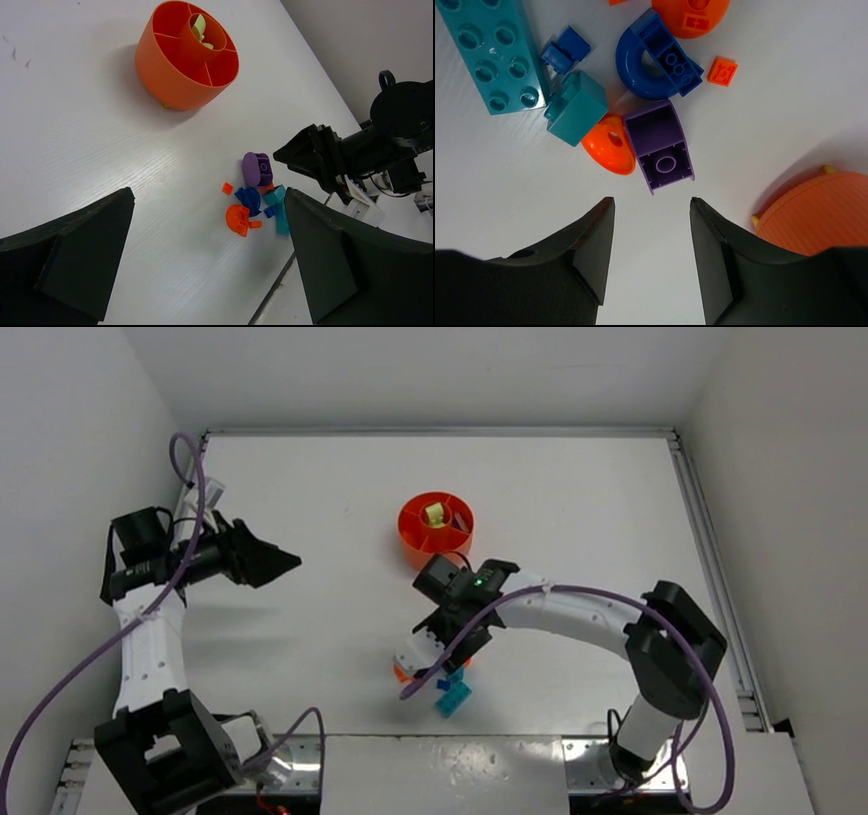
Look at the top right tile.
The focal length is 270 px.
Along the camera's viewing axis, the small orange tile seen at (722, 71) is 0.180m out.
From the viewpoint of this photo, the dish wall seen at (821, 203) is 0.230m away.
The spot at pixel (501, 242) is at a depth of 0.235m.
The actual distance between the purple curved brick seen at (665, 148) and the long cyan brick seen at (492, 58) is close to 0.103m.
